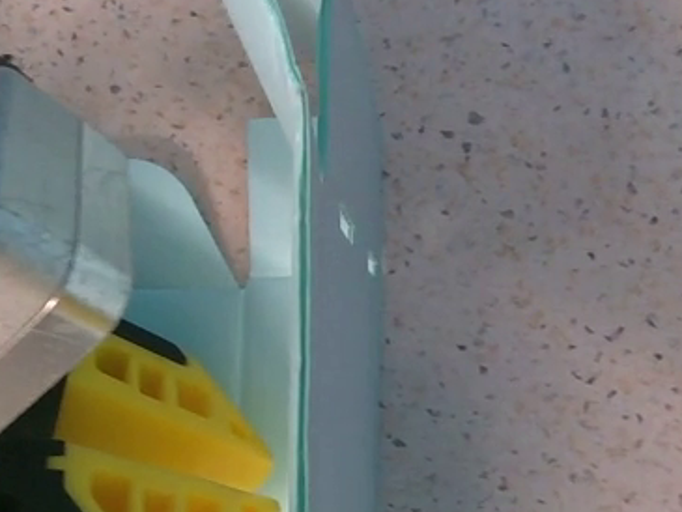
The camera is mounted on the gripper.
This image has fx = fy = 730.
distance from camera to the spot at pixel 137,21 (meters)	0.234
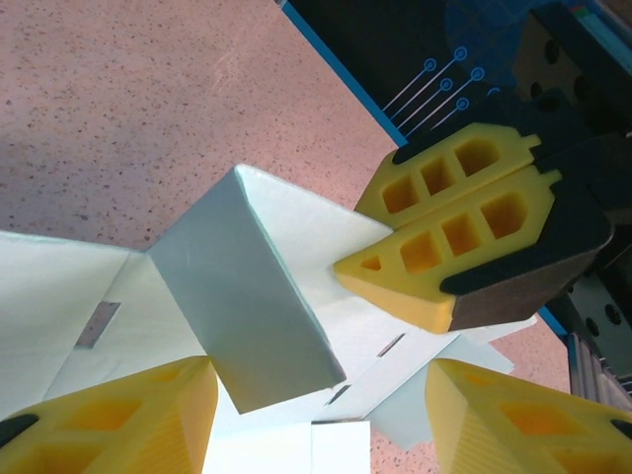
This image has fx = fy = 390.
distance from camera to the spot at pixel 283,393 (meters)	0.079
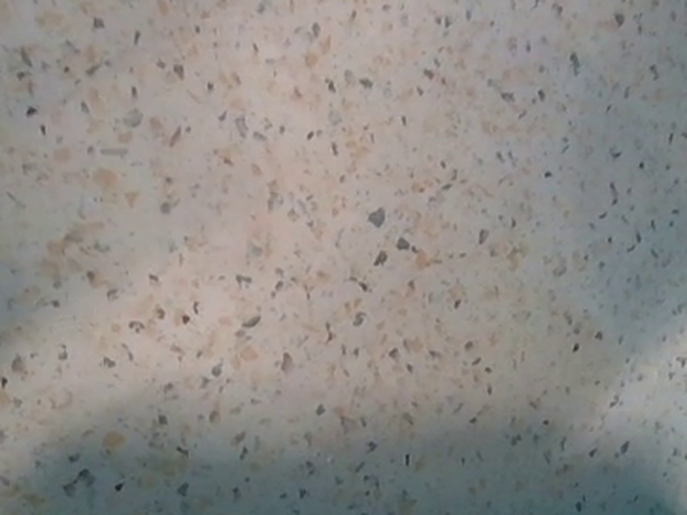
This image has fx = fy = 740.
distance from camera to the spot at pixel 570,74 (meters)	0.198
